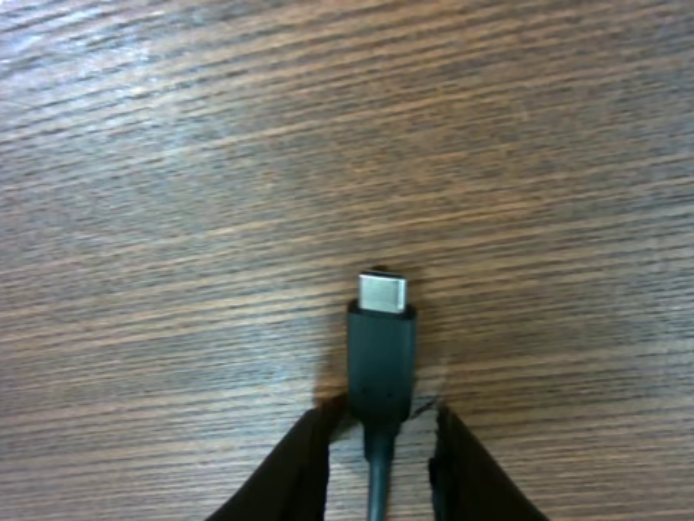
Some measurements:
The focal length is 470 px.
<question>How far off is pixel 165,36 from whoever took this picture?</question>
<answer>7.5 cm.</answer>
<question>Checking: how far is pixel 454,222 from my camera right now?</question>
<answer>7.9 cm.</answer>
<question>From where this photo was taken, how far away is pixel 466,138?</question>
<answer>7.3 cm.</answer>
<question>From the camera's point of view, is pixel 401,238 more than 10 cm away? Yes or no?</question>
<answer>No.</answer>
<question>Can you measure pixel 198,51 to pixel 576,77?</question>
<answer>5.8 cm.</answer>
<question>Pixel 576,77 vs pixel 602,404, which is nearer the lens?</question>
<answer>Pixel 576,77.</answer>
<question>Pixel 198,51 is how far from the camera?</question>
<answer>7.5 cm.</answer>
